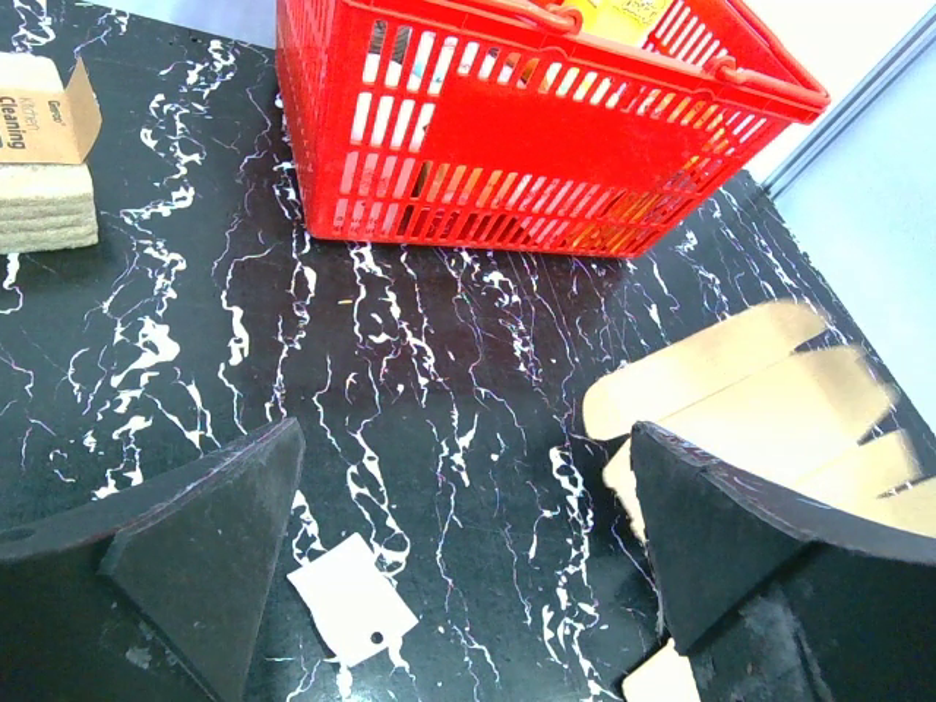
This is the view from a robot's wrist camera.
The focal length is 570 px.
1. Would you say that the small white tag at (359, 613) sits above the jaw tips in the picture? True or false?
False.
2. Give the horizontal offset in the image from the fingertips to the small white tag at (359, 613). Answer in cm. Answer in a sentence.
Lining my fingers up with the small white tag at (359, 613) takes a sideways move of 6.4 centimetres left.
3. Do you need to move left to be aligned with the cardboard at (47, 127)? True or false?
true
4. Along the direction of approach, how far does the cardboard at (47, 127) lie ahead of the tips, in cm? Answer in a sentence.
The approach-axis offset between the TCP and the cardboard at (47, 127) is 29.2 centimetres.
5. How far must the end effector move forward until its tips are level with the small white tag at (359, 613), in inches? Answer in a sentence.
For the fingertips to be even with the small white tag at (359, 613), the arm must advance 0.8 inches.
